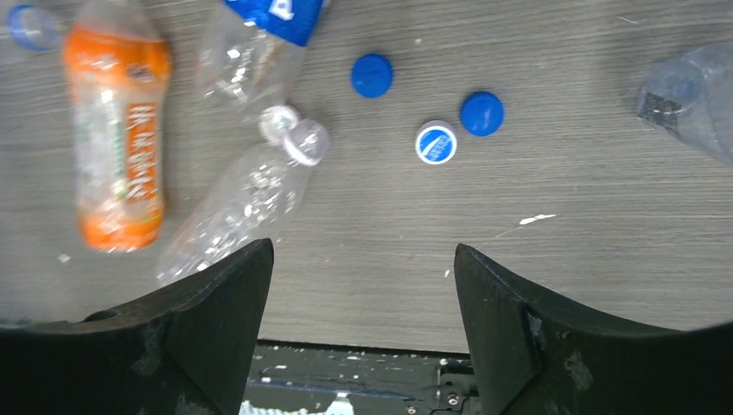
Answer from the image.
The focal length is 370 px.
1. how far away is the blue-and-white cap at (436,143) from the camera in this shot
10.8 inches
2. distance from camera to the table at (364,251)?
13.5 inches
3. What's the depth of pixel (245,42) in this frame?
8.7 inches
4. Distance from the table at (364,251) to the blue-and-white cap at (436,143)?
4.8 inches
